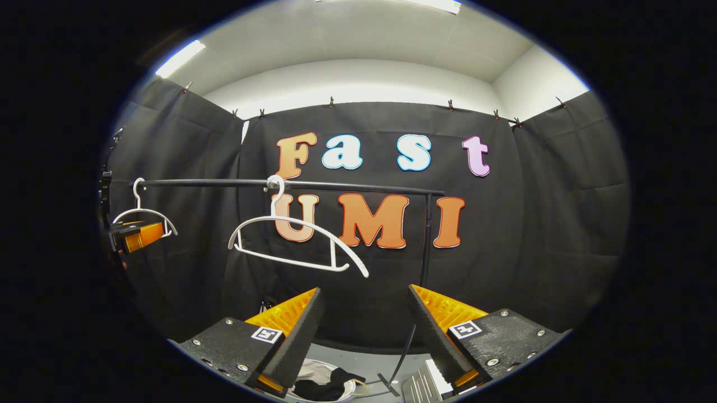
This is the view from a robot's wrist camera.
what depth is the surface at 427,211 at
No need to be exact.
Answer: 511 millimetres
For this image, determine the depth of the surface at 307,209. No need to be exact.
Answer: 1011 millimetres
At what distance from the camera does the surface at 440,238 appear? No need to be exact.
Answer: 928 millimetres
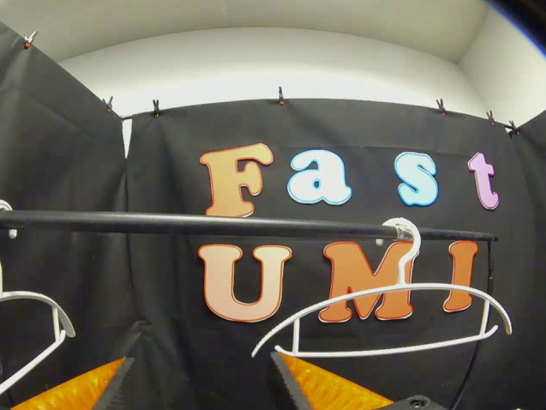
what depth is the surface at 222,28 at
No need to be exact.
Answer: 1862 millimetres
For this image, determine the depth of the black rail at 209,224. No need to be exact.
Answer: 240 millimetres
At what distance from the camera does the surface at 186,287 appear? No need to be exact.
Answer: 956 millimetres
